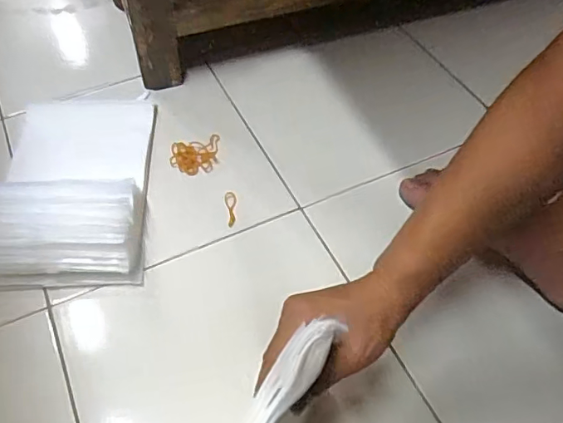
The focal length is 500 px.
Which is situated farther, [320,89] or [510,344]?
[320,89]

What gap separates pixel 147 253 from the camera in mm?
537

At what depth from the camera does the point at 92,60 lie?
0.830 m

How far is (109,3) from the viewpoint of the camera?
2.641 feet

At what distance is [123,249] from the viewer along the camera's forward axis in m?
0.480

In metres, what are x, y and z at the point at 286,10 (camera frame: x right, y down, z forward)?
(0.002, -0.272, 0.667)

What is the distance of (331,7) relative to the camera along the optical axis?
70.0 cm

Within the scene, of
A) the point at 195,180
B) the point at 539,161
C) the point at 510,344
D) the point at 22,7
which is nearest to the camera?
the point at 539,161

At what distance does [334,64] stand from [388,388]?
0.483m

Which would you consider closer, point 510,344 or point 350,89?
point 510,344

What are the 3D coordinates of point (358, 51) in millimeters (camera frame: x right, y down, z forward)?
(112, -248, 779)

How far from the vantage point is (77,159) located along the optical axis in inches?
24.27

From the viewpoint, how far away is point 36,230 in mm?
471

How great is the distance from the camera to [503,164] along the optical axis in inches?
15.00

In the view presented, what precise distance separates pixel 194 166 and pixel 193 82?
0.533 ft

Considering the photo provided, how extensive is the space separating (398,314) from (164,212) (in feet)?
0.965

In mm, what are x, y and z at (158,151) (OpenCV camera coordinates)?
(-160, -78, 614)

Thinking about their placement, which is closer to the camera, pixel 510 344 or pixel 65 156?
pixel 510 344

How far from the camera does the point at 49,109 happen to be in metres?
0.626

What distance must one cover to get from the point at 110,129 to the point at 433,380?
0.478m

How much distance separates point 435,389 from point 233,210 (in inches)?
10.70

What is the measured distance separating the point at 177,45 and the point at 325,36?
0.234 metres

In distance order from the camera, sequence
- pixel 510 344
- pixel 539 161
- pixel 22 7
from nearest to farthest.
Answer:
1. pixel 539 161
2. pixel 510 344
3. pixel 22 7
